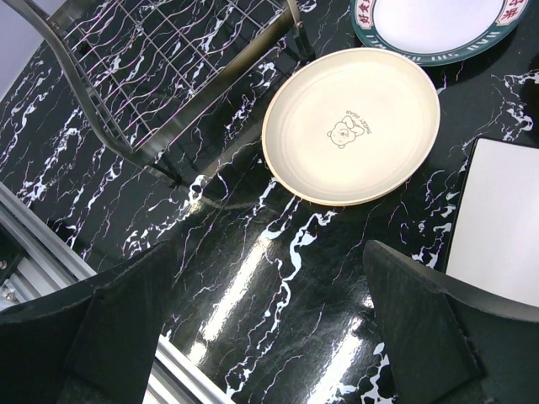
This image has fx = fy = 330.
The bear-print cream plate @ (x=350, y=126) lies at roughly 0.395 m from the camera.
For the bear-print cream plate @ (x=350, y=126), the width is 0.198 m.
